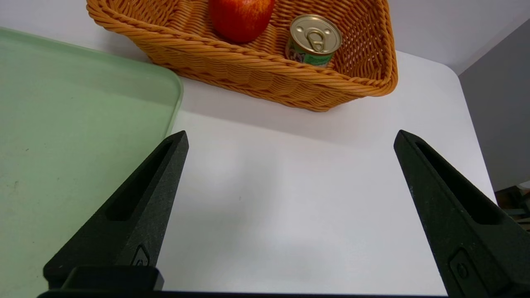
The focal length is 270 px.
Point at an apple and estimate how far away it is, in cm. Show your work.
Pixel: (241, 16)
Edge pixels: (211, 21), (269, 21)
Size in pixels = 269 − 211 = 58 px
True size ≈ 6.9 cm
Distance from the camera = focal length × true size / size in pixels = 270 × 6.9 / 58 = 32.1 cm
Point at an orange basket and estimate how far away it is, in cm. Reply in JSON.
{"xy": [256, 78], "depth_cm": 27.9}
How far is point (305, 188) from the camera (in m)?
0.286
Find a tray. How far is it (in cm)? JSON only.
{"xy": [83, 107], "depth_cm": 27.0}
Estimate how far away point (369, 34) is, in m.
0.323
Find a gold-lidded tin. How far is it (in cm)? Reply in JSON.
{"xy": [314, 39], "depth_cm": 32.7}
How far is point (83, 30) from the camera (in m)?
0.318
